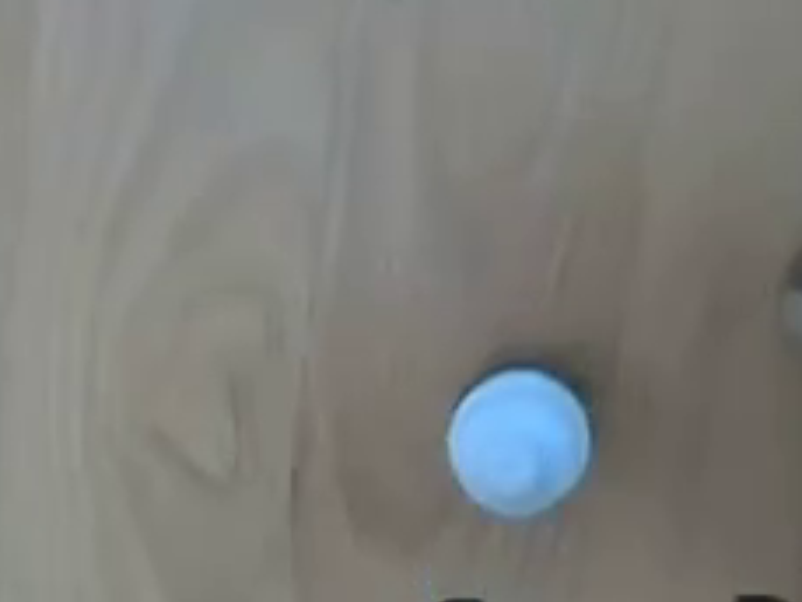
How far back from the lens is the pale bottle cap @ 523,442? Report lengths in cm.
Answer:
14.3 cm
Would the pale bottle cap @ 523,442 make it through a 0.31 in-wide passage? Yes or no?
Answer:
no
